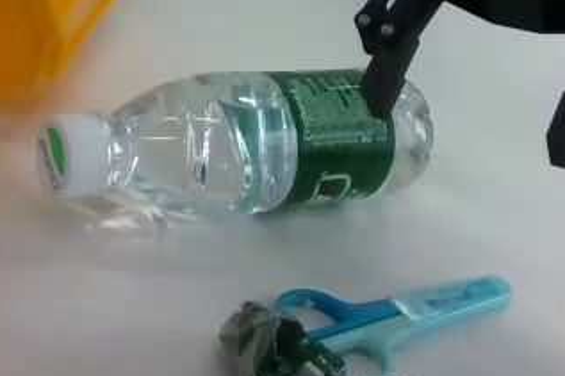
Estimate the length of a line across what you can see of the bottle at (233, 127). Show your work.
True size ~ 5.9 cm
Edges: (232, 72), (236, 212)
Apparent size = sqrt((236 - 232)**2 + (212 - 72)**2) = 140 px
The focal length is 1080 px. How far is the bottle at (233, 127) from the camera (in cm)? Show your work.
Distance from the camera = focal length * true size / apparent size = 1080 * 5.9 / 140 = 45.5 cm
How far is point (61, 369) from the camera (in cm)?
36.3
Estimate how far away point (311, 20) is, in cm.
66.9
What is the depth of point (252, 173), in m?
0.434
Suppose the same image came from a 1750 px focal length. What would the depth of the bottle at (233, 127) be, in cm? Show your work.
Distance from the camera = focal length * true size / apparent size = 1750 * 5.9 / 140 = 73.8 cm
